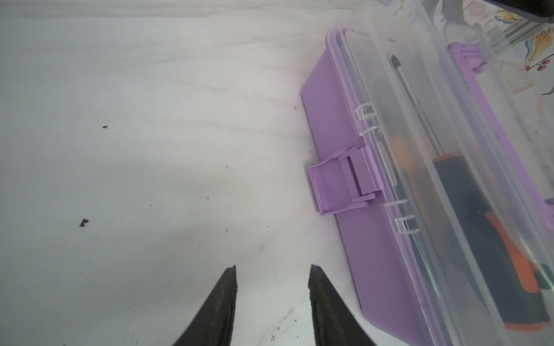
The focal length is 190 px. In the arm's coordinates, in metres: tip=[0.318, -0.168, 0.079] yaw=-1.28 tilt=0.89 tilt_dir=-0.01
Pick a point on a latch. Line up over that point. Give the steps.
Latch: at (341, 185)
Spot straight below the gripper: (241, 268)
Error right in the picture ≈ 0.080 m
Error up in the picture ≈ 0.063 m
Picture right, in the arm's axes = (cos(yaw), sin(yaw)) = (cos(-1.28), sin(-1.28)) = (0.287, -0.958)
Picture up, in the arm's axes = (-sin(yaw), cos(yaw)) = (0.958, 0.287)
Move = error right × picture right + error up × picture up = 0.080 × (0.287, -0.958) + 0.063 × (0.958, 0.287) = (0.083, -0.059) m
Goal = tip + move = (0.318, -0.168) + (0.083, -0.059) = (0.401, -0.227) m
Distance to move = √(0.083² + (-0.059)²) = 0.102 m
Already lined up (within 0.02 m)? 0.102 ≥ 0.02, so no
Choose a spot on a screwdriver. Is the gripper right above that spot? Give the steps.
Screwdriver: at (467, 192)
Spot straight below the gripper: (241, 268)
Error right in the picture ≈ 0.109 m
Error up in the picture ≈ 0.041 m
Picture right, in the arm's axes = (cos(yaw), sin(yaw)) = (cos(-1.28), sin(-1.28)) = (0.287, -0.958)
Picture up, in the arm's axes = (-sin(yaw), cos(yaw)) = (0.958, 0.287)
Move = error right × picture right + error up × picture up = 0.109 × (0.287, -0.958) + 0.041 × (0.958, 0.287) = (0.071, -0.093) m
Goal = tip + move = (0.318, -0.168) + (0.071, -0.093) = (0.389, -0.261) m
Distance to move = √(0.071² + (-0.093)²) = 0.117 m
Lined up (within 0.02 m)? 0.117 ≥ 0.02, so no
